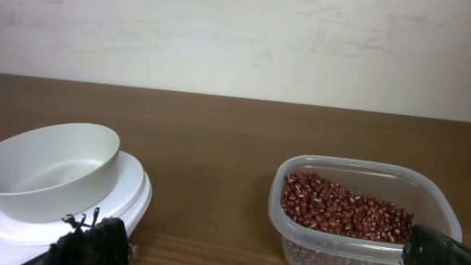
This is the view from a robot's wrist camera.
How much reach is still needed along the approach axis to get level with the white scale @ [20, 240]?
The white scale @ [20, 240] is 113 mm ahead.
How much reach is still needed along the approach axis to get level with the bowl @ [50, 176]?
The bowl @ [50, 176] is 191 mm ahead.
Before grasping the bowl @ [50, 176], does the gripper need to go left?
yes
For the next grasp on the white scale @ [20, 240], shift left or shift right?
For the white scale @ [20, 240], it's left.
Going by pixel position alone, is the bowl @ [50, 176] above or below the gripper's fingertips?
The bowl @ [50, 176] appears above the gripper's fingertips in the camera image.
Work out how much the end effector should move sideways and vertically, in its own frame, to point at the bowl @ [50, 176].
Move 242 mm left and 106 mm down.
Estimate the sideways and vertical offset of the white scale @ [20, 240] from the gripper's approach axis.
Go 218 mm left and 119 mm down.
